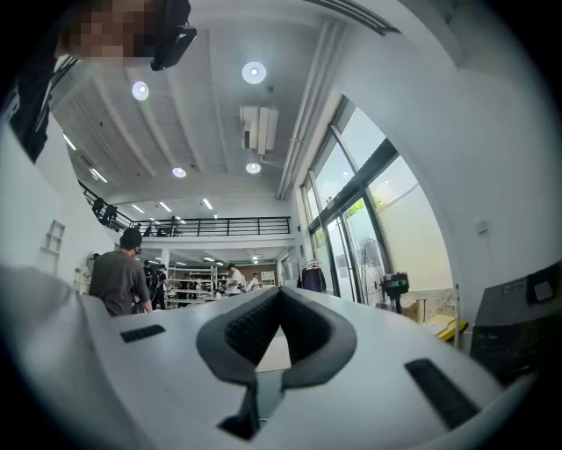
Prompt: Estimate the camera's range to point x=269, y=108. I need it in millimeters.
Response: Depth: 2837 mm.

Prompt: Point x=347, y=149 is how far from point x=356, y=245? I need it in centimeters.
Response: My estimate is 190.6 cm.

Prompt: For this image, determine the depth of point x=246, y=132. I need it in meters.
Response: I'd estimate 2.939 m.

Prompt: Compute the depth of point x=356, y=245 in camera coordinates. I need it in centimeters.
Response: Approximately 230.0 cm.

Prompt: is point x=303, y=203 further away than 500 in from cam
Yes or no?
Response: no

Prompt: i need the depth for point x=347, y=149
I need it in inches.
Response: Roughly 90.8 in.

